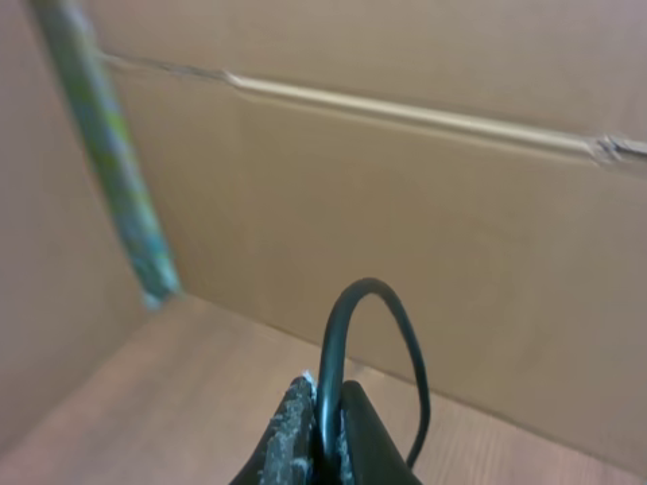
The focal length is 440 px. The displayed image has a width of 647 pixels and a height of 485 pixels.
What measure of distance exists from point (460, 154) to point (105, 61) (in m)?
0.468

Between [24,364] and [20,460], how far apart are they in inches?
5.24

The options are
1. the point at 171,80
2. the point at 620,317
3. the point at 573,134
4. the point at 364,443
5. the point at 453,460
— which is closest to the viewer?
the point at 364,443

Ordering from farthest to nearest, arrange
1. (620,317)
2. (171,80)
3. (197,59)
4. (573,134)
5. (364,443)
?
(171,80) > (197,59) > (620,317) > (573,134) > (364,443)

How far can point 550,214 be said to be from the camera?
391mm

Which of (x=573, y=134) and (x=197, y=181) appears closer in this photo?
(x=573, y=134)

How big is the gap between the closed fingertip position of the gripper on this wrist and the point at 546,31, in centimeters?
31.7

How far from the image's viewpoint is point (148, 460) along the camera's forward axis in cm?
61.0

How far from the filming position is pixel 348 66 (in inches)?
15.63

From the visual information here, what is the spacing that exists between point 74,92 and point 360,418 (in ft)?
2.145

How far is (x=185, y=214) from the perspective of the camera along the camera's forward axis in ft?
2.308

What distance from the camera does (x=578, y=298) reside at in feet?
1.420

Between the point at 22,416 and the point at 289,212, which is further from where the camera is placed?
the point at 22,416

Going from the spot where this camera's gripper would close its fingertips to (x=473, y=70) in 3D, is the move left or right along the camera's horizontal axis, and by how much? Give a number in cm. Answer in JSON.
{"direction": "right", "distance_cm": 11.7}

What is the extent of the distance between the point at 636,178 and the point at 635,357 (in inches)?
8.39

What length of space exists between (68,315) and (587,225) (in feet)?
2.276

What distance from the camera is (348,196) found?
0.501 m

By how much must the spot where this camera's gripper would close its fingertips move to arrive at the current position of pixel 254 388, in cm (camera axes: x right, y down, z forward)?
(-11.0, 19.2, 58.6)

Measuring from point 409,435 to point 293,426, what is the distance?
1.972 ft

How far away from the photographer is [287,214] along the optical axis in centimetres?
57.4

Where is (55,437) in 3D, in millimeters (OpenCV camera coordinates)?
(-388, 283, 644)

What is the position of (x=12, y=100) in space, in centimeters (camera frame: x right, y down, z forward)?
(-36.4, -16.7, 51.9)

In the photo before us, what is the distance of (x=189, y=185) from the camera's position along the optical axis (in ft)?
2.117

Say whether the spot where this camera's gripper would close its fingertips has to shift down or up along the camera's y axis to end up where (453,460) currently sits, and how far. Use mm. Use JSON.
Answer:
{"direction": "down", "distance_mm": 257}

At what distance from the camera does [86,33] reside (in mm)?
554

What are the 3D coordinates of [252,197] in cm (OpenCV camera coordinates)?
(-9.4, -6.0, 58.8)
